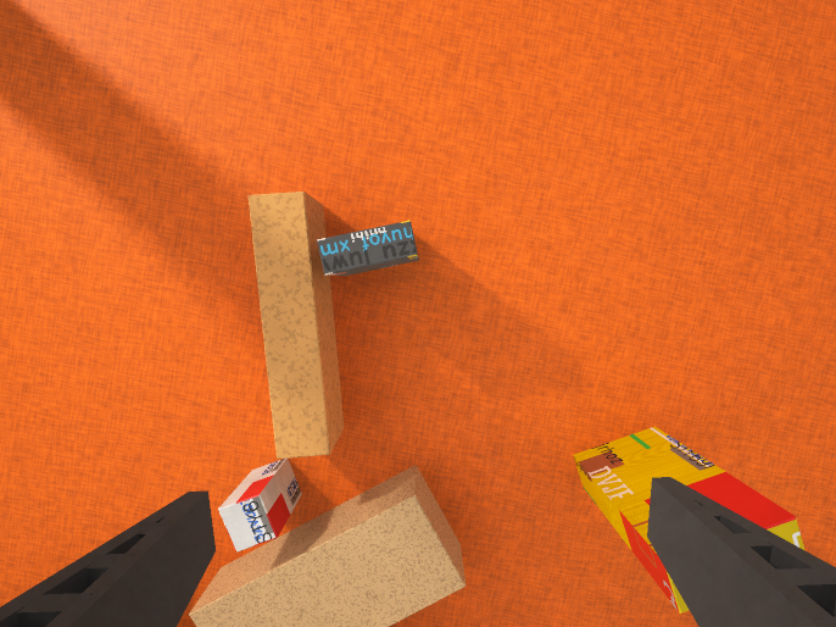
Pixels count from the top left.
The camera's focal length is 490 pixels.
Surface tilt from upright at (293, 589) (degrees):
90
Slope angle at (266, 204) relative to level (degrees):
0
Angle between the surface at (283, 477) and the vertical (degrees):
0
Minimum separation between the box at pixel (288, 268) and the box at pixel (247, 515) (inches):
0.9
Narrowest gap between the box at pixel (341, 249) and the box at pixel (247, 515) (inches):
5.6
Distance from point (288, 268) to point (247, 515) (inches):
6.0
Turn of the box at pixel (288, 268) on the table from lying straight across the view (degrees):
86
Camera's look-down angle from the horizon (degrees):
86
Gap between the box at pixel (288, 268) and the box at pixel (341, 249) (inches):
0.4
